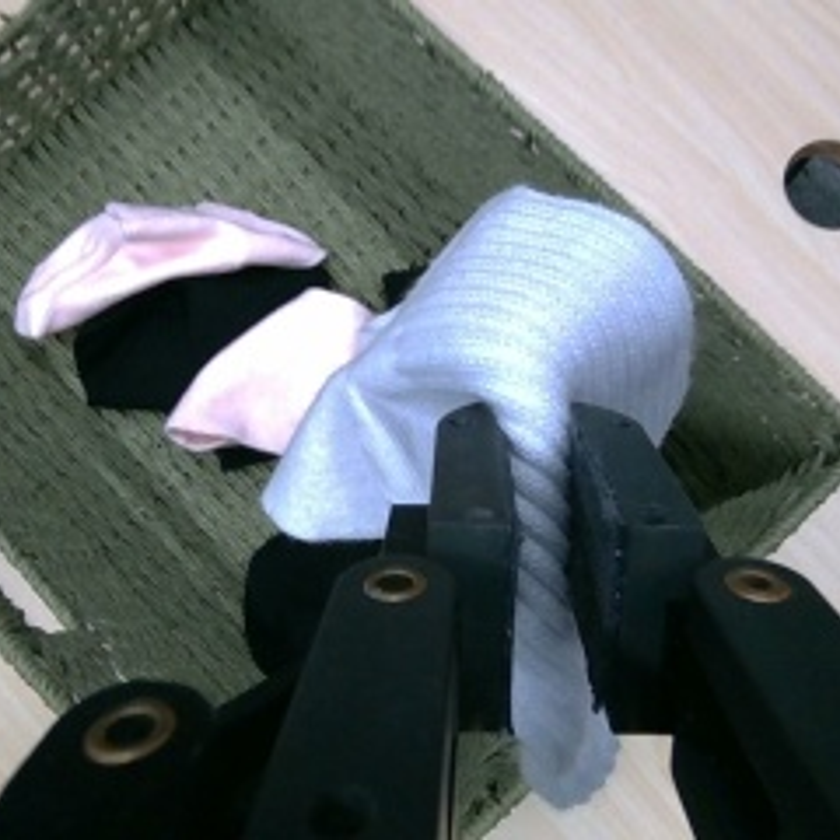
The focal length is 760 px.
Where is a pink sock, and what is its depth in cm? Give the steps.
Pixel: (243, 404)
Edge pixels: (216, 446), (331, 291)
Span in the image = sqrt((331 - 216)**2 + (446 - 291)**2) = 193 px
Real span ~ 8.6 cm
Distance from the camera = focal length * real span / span in the image = 760 * 8.6 / 193 = 33.9 cm
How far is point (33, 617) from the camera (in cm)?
36.8
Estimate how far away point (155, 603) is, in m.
0.36
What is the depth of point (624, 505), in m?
0.08
